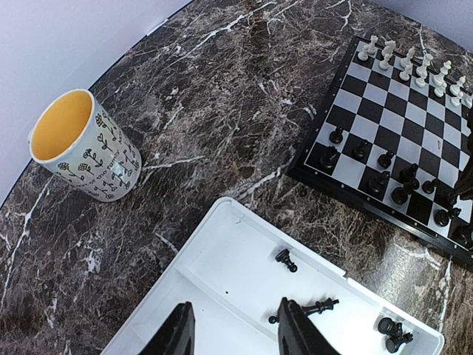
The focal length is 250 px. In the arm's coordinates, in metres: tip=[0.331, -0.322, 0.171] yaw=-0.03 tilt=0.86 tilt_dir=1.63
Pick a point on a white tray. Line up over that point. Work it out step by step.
White tray: pixel (225, 271)
Where the gripper would land: (253, 299)
Offset right in the image: about -0.027 m
Offset up in the image: about 0.028 m
Image right, in the arm's axes = (cos(yaw), sin(yaw)) = (cos(-0.03), sin(-0.03)) = (1.000, -0.030)
Image up, in the arm's axes = (-sin(yaw), cos(yaw)) = (0.030, 1.000)
Move = offset right * image right + offset up * image up = -0.027 * (1.000, -0.030) + 0.028 * (0.030, 1.000) = (-0.026, 0.029) m
New position = tip + move = (0.331, -0.322) + (-0.026, 0.029) = (0.305, -0.293) m
Distance to move = sqrt((-0.026)^2 + 0.029^2) = 0.039 m
Lined up already (within 0.02 m)? 0.039 >= 0.02, so no
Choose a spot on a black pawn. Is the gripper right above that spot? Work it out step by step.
Black pawn: pixel (335, 137)
Where the gripper would land: (253, 299)
Offset right in the image: about 0.101 m
Offset up in the image: about 0.161 m
Image right, in the arm's axes = (cos(yaw), sin(yaw)) = (cos(-0.03), sin(-0.03)) = (1.000, -0.030)
Image up, in the arm's axes = (-sin(yaw), cos(yaw)) = (0.030, 1.000)
Move = offset right * image right + offset up * image up = 0.101 * (1.000, -0.030) + 0.161 * (0.030, 1.000) = (0.106, 0.158) m
New position = tip + move = (0.331, -0.322) + (0.106, 0.158) = (0.437, -0.164) m
Distance to move = sqrt(0.106^2 + 0.158^2) = 0.190 m
Lined up (within 0.02 m)? 0.190 >= 0.02, so no
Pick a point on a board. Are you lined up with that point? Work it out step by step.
Board: pixel (380, 109)
Where the gripper would land: (253, 299)
Offset right in the image: about 0.177 m
Offset up in the image: about 0.204 m
Image right, in the arm's axes = (cos(yaw), sin(yaw)) = (cos(-0.03), sin(-0.03)) = (1.000, -0.030)
Image up, in the arm's axes = (-sin(yaw), cos(yaw)) = (0.030, 1.000)
Move = offset right * image right + offset up * image up = 0.177 * (1.000, -0.030) + 0.204 * (0.030, 1.000) = (0.183, 0.199) m
New position = tip + move = (0.331, -0.322) + (0.183, 0.199) = (0.514, -0.123) m
Distance to move = sqrt(0.183^2 + 0.199^2) = 0.270 m
Lined up (within 0.02 m)? 0.270 >= 0.02, so no
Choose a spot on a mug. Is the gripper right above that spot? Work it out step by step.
Mug: pixel (77, 142)
Where the gripper would land: (253, 299)
Offset right in the image: about -0.141 m
Offset up in the image: about 0.123 m
Image right, in the arm's axes = (cos(yaw), sin(yaw)) = (cos(-0.03), sin(-0.03)) = (1.000, -0.030)
Image up, in the arm's axes = (-sin(yaw), cos(yaw)) = (0.030, 1.000)
Move = offset right * image right + offset up * image up = -0.141 * (1.000, -0.030) + 0.123 * (0.030, 1.000) = (-0.137, 0.127) m
New position = tip + move = (0.331, -0.322) + (-0.137, 0.127) = (0.194, -0.195) m
Distance to move = sqrt((-0.137)^2 + 0.127^2) = 0.187 m
Lined up (within 0.02 m)? 0.187 >= 0.02, so no
